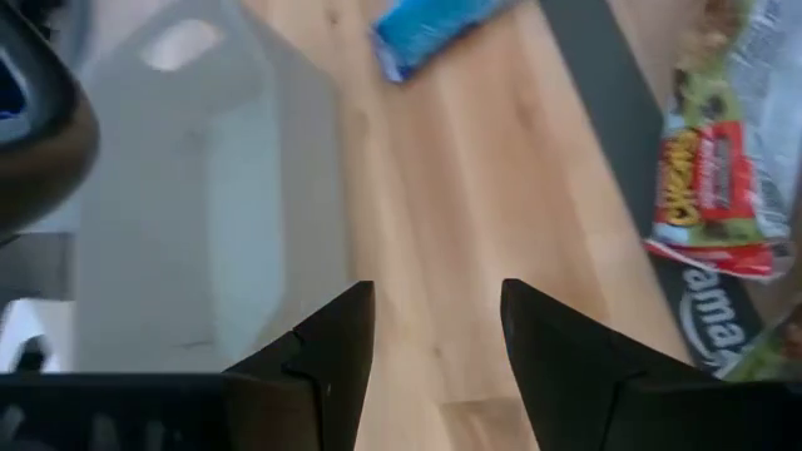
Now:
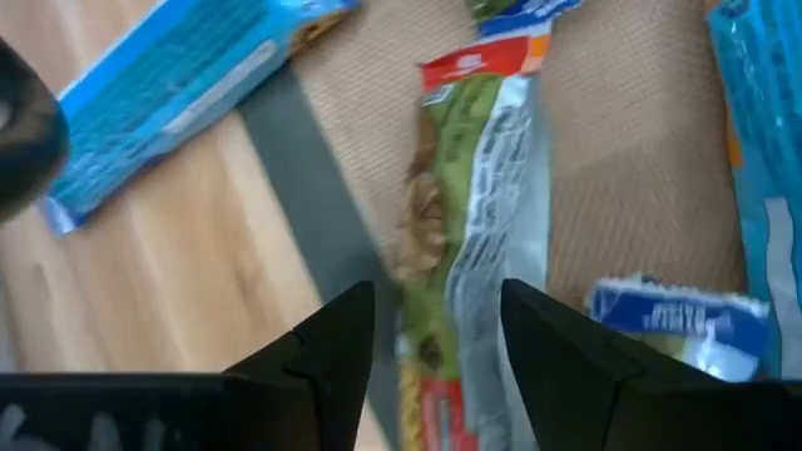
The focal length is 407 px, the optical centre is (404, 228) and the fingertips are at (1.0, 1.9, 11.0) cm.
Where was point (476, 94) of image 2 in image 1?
out of view
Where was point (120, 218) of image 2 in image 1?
[431, 76]
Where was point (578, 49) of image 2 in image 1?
out of view
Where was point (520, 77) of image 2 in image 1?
out of view
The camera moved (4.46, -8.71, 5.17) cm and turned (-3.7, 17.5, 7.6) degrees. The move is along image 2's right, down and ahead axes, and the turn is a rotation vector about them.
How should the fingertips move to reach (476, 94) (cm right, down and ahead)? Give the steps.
Same point in image 1: out of view, so can't triangulate
Depth ≈ 10.5 cm
Right of the camera = (x - centre x) * depth / focal length = (476 - 404) * 10.5 / 407 = 1.9 cm
Down from the camera = (y - centre y) * depth / focal length = (94 - 228) * 10.5 / 407 = -3.5 cm
Offset = (right, down, depth) - fingertips = (1.9, -3.5, 10.5) - (1.0, 1.9, 11.0) = (0.9, -5.4, -0.5) cm
Would the fingertips close on that exact spot? no
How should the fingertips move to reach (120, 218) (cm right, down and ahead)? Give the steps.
Same point in image 1: (431, 76)
Lens distortion: small
Corrected for the turn = (431, 76) rotated by (3.7, -17.5, -7.6) degrees = (280, 45)
Shift in y = 45 - 218 = -173 px
Pixels from centre = 45 - 228 = -183 px
Depth = (focal length * move down - pixels from centre * move ahead) / shift = (407 * (-8.71) - (-183) * 5.17) / (-173) = (-3544.97 - (-946.11)) / (-173) = -2598.86 / (-173) = 15.0 cm
Right of the camera = (x - centre x) * depth / focal length = (120 - 404) * 15.0 / 407 = -10.5 cm
Down from the camera = (y - centre y) * depth / focal length = (218 - 228) * 15.0 / 407 = -0.4 cm
Offset = (right, down, depth) - fingertips = (-10.5, -0.4, 15.0) - (1.0, 1.9, 11.0) = (-11.5, -2.3, 4.0) cm
Would the fingertips close on that exact spot? no
